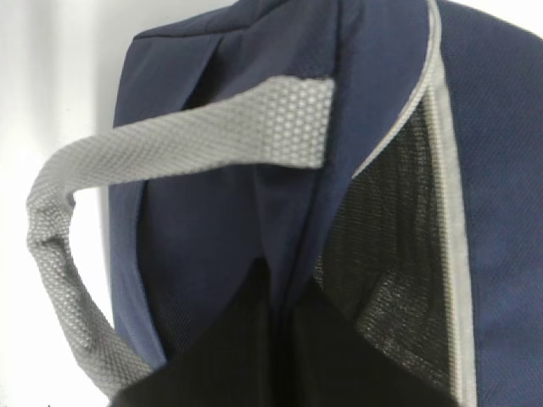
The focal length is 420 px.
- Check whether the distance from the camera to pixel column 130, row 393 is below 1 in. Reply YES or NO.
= NO.
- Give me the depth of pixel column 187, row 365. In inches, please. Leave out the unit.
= 2.6
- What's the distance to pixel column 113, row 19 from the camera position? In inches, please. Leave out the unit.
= 11.7
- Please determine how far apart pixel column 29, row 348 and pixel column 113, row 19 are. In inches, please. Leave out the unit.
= 9.5
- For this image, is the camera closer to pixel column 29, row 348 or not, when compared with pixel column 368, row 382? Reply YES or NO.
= NO.
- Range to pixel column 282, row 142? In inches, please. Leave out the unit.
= 3.5
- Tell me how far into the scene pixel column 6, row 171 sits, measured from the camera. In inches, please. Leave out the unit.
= 11.2
